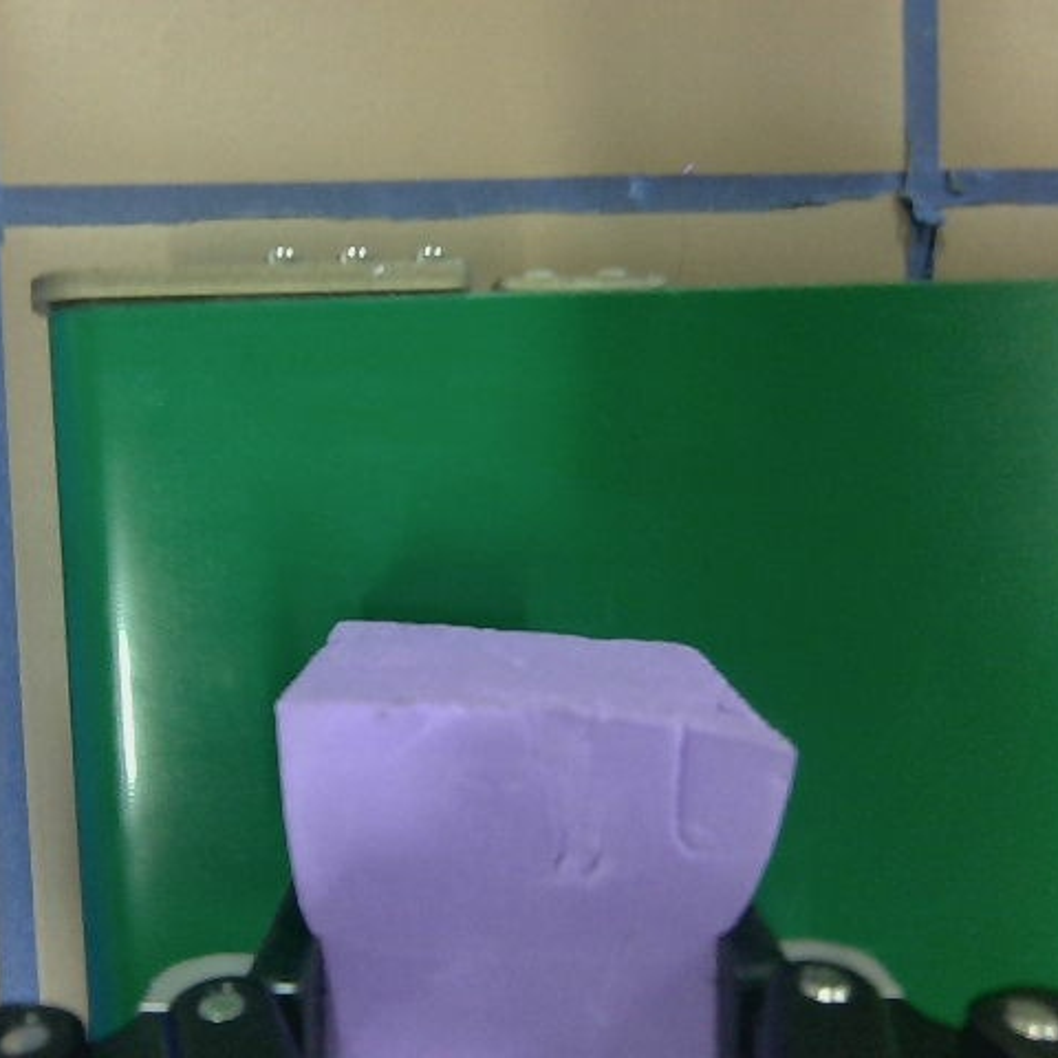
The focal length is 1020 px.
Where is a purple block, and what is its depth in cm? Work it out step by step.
Position in the image: (532, 816)
Edge pixels: (289, 839), (774, 839)
Apparent span = 774 - 289 = 485 px
Real span ≈ 5.9 cm
Depth = focal length · real span / apparent span = 1020 · 5.9 / 485 = 12.4 cm
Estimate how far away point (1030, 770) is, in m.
0.200
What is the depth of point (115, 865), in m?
0.187
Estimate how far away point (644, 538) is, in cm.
19.3
